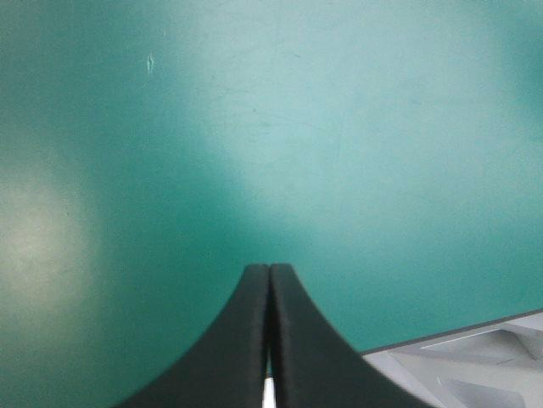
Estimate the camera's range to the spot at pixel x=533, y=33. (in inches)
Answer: 9 in
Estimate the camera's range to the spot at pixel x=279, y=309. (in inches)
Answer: 4 in
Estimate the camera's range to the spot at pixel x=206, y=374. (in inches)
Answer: 3 in
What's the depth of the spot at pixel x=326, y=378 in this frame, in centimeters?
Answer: 7 cm
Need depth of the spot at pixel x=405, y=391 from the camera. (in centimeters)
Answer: 6 cm
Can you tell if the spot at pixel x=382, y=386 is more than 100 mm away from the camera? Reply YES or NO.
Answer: NO
